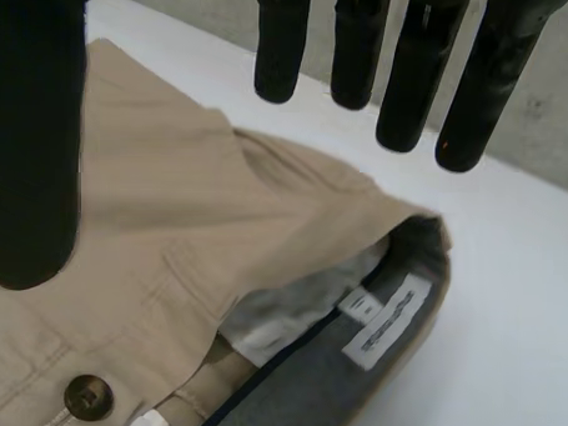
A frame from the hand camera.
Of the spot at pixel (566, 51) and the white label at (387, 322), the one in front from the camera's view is the white label at (387, 322).
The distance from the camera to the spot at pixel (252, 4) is 744 millimeters.
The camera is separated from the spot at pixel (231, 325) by 254 millimeters.
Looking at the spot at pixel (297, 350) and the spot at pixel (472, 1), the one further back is the spot at pixel (472, 1).
